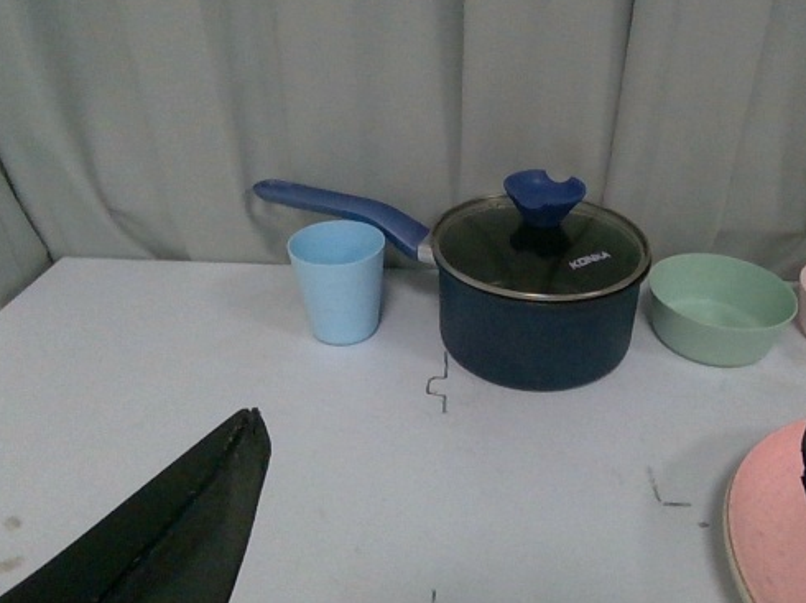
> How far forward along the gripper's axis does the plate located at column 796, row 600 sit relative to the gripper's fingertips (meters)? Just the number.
0.133
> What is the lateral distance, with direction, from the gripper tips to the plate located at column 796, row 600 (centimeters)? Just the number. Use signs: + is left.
-16.7
